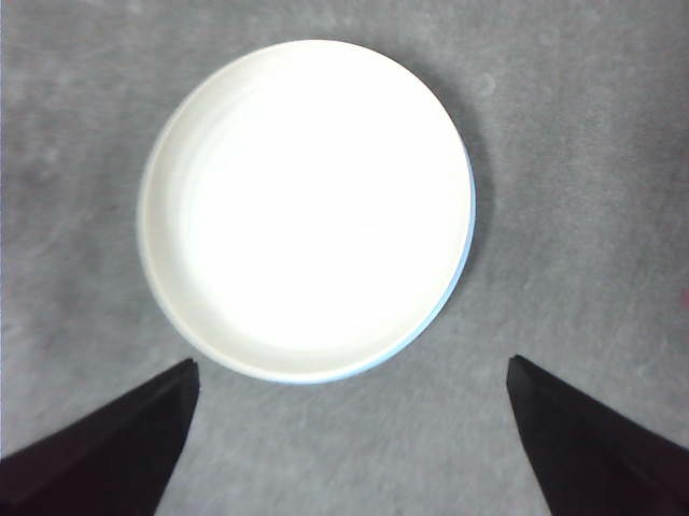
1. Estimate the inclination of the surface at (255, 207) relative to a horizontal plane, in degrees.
4
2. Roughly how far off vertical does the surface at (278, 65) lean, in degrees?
56
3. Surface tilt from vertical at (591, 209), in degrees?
90
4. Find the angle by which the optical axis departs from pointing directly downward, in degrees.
19
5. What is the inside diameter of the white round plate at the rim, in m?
0.21
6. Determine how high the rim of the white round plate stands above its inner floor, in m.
0.02
